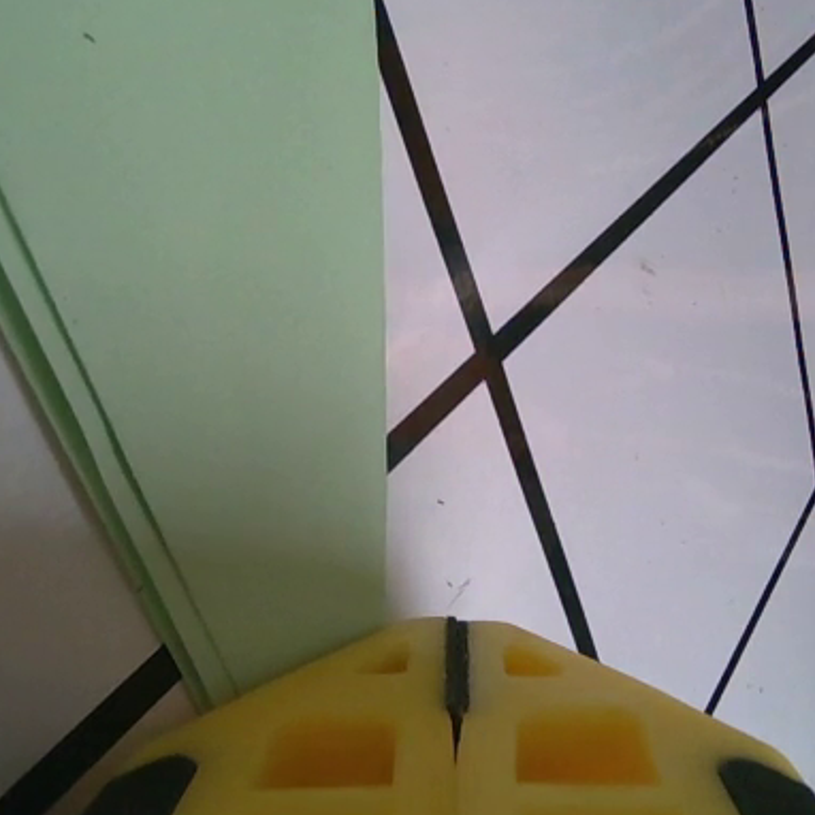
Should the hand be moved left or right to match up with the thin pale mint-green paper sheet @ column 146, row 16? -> Left
